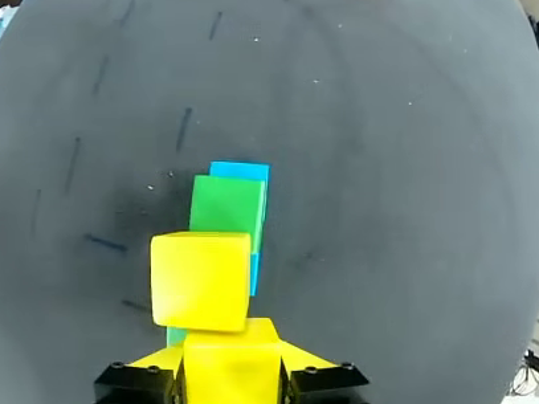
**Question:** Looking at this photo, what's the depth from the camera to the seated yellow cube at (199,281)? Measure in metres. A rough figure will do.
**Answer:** around 0.09 m

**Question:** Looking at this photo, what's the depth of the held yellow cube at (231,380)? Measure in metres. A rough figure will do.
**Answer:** around 0.08 m

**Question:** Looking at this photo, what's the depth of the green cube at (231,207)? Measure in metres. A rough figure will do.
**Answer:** around 0.11 m

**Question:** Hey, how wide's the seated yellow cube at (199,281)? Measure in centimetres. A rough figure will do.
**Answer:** around 3 cm

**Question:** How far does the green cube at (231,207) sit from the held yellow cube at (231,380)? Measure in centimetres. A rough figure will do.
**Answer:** around 7 cm

